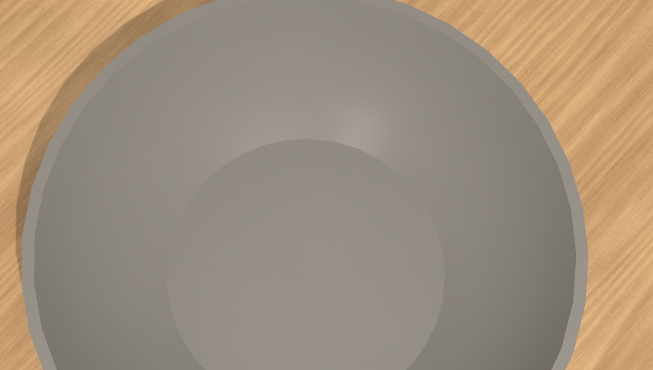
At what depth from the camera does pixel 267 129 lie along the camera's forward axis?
0.336 metres

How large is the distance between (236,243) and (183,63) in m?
0.050

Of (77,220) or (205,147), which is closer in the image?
(77,220)

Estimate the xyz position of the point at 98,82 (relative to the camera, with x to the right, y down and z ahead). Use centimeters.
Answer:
(-5.8, -2.6, 30.8)

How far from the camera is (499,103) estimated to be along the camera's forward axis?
314 mm

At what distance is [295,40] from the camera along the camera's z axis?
0.325m

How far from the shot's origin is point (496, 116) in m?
0.316

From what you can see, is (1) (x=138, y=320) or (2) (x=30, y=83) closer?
(1) (x=138, y=320)

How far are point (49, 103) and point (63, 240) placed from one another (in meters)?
0.054

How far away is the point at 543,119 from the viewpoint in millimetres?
307

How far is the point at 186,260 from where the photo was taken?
1.074ft

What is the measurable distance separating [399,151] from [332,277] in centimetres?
3.9

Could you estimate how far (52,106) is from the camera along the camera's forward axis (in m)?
0.343

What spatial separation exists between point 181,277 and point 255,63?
61 millimetres

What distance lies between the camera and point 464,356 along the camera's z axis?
1.031 ft

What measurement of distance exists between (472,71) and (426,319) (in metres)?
0.067

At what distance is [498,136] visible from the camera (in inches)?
12.50

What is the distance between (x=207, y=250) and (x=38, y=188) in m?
0.051

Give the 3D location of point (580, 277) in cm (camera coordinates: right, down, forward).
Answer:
(6.2, 2.3, 29.6)

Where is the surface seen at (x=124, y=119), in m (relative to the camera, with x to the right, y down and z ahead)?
(-0.053, -0.017, 0.317)
